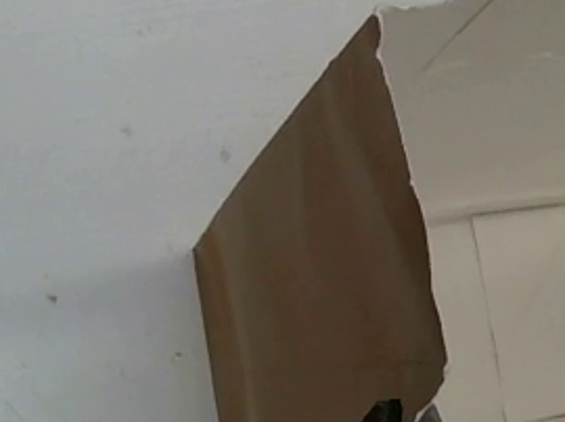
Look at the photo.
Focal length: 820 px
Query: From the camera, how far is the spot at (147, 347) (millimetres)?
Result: approximately 371 millimetres
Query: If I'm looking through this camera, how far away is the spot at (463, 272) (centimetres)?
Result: approximately 37.9 centimetres
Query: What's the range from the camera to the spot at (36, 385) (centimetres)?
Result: approximately 36.1 centimetres
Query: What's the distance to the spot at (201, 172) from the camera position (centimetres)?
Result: approximately 39.1 centimetres
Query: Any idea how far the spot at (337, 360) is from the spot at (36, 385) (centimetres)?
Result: approximately 22.6 centimetres
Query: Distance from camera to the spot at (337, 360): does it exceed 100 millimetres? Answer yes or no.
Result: yes
